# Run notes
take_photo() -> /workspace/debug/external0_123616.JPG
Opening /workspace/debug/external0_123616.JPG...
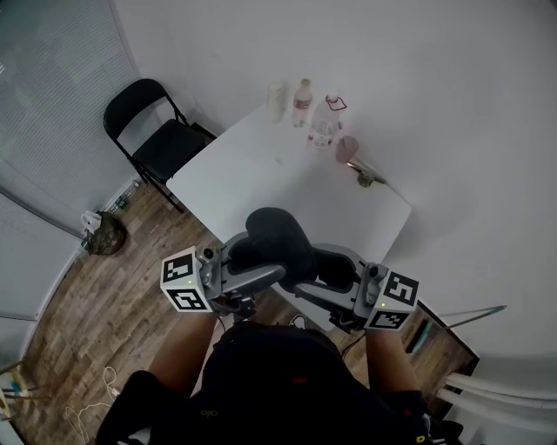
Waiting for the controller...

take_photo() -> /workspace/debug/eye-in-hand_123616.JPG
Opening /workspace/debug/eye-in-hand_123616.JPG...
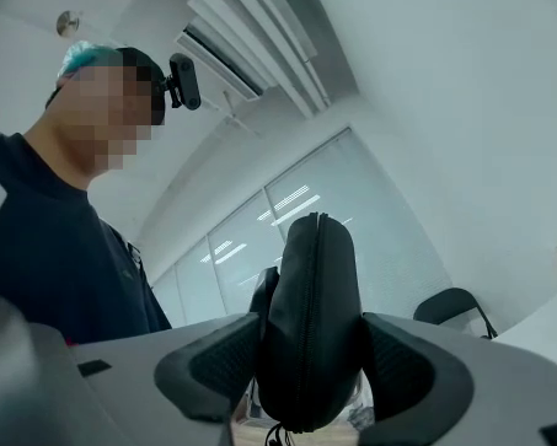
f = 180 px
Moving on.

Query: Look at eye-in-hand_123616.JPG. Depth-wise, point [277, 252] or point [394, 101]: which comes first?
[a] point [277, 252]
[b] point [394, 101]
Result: b
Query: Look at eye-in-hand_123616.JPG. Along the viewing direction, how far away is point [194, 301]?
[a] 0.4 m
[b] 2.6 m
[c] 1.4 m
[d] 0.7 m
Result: b
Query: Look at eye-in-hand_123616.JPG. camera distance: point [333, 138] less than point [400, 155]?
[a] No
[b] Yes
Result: a
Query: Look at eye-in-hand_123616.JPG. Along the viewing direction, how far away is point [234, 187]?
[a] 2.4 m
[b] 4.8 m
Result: a
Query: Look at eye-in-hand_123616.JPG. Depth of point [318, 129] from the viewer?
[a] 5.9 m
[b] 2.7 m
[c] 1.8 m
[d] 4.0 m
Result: c
